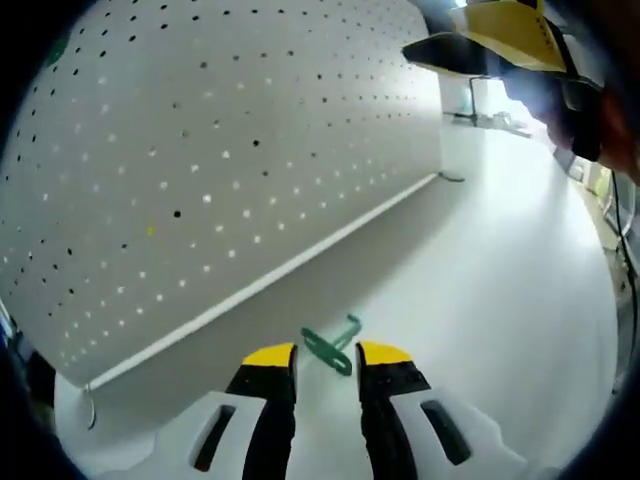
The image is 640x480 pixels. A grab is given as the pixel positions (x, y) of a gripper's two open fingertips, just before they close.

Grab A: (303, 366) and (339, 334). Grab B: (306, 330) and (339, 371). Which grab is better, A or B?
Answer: A

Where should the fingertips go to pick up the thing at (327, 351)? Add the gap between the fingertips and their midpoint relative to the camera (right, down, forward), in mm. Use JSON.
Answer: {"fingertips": [[307, 366], [339, 336]], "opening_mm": 31, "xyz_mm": [0, 73, 133]}

